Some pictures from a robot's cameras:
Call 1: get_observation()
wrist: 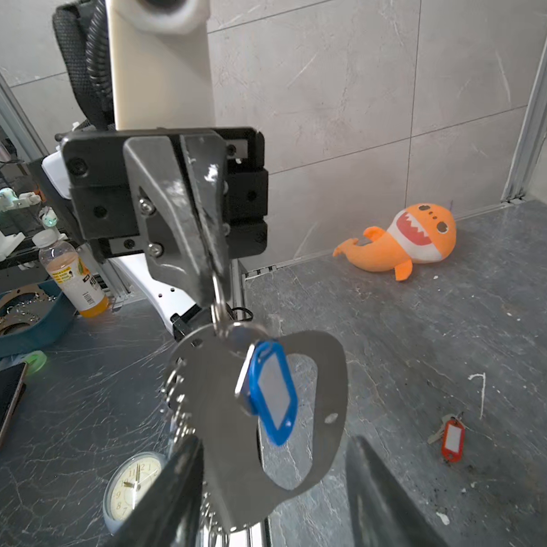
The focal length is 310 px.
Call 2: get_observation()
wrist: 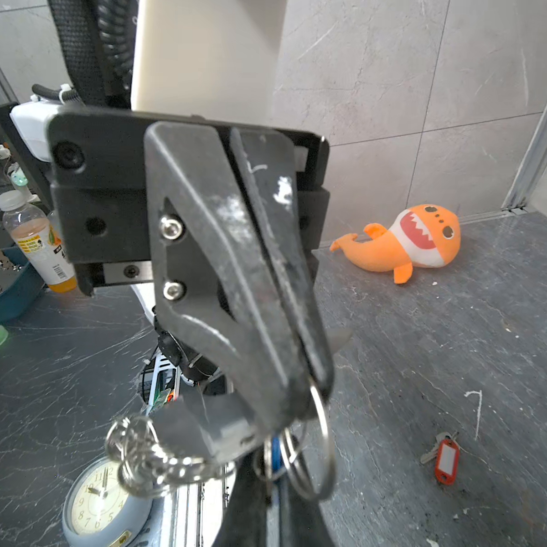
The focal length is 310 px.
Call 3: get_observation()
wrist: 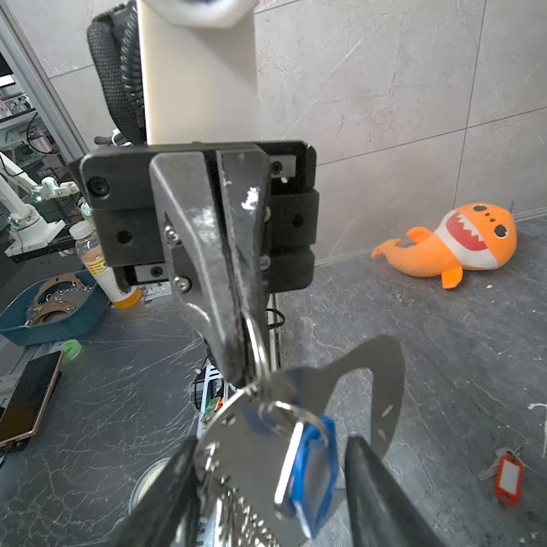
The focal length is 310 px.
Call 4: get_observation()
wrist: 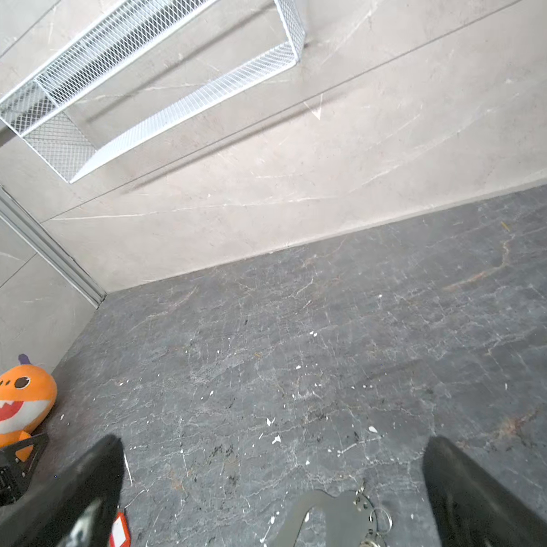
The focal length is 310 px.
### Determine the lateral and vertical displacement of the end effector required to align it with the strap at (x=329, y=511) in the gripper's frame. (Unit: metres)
right: 0.055 m and down: 0.232 m

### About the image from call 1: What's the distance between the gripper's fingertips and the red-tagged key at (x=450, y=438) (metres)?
0.393 m

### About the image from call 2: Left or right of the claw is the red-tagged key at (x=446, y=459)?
right

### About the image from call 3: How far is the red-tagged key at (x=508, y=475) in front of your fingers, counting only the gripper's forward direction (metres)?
0.144 m

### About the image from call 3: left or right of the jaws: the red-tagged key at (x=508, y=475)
right

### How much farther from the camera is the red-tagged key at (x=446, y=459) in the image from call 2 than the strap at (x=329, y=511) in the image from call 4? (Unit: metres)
0.074 m

